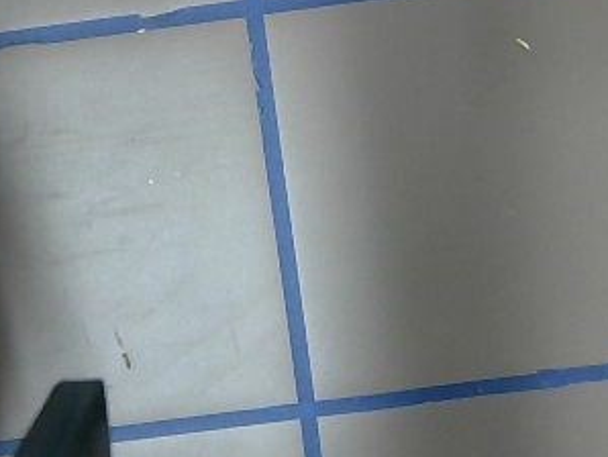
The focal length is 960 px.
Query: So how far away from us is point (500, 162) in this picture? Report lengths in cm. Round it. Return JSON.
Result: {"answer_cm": 53}
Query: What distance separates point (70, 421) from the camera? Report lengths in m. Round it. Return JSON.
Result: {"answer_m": 0.13}
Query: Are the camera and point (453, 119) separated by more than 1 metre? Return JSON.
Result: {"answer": false}
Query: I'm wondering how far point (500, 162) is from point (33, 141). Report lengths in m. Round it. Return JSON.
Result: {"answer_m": 0.26}
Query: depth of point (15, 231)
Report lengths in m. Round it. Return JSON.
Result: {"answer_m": 0.55}
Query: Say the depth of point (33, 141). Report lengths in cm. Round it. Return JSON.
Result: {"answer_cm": 54}
